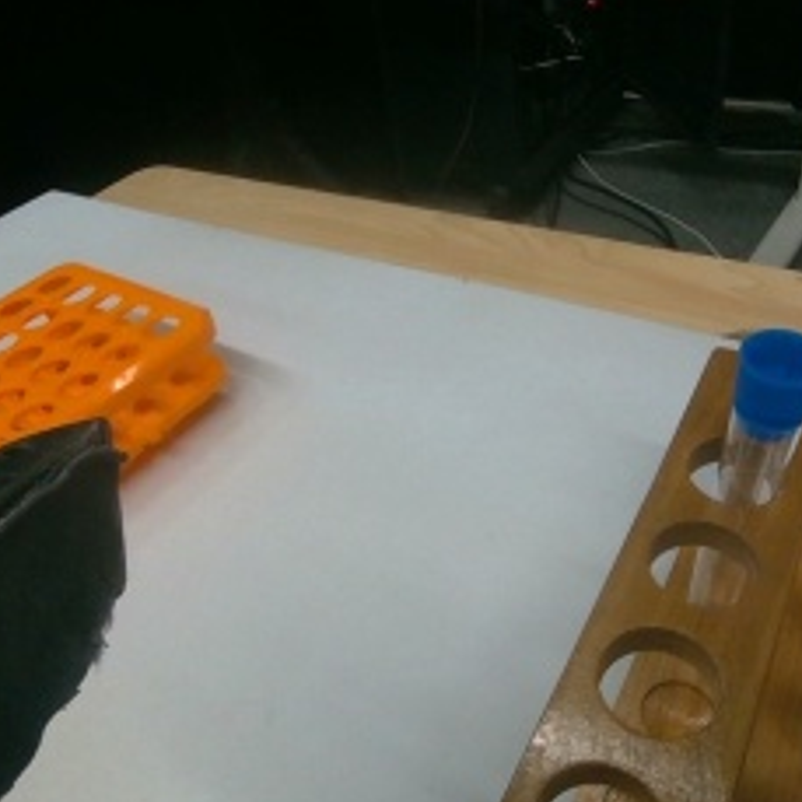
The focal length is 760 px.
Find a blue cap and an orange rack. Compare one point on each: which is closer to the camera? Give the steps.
Blue cap: pixel (782, 358), depth ≈ 14.7 cm
Orange rack: pixel (85, 348), depth ≈ 34.8 cm
Depths: 14.7 < 34.8
Closer to the camera: blue cap
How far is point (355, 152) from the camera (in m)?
1.631
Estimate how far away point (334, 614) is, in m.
0.268
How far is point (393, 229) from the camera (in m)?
0.521
